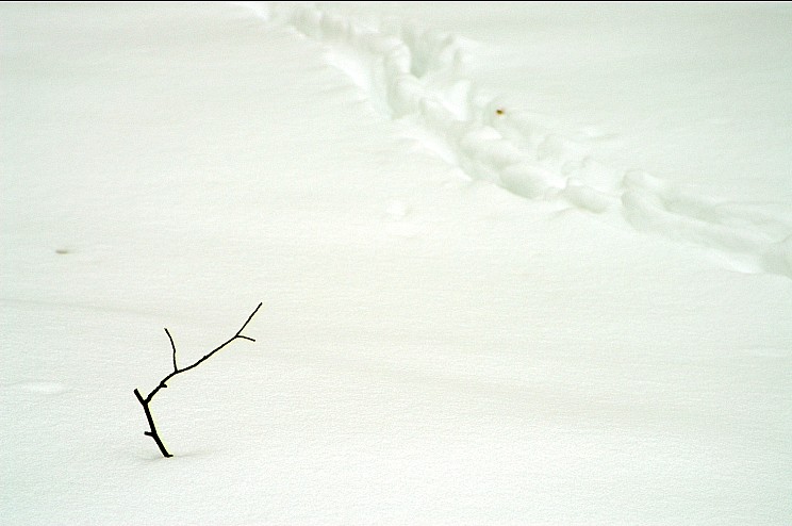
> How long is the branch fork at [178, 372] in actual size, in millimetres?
Estimated 340 millimetres.
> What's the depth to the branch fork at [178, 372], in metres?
That's 2.795 metres.
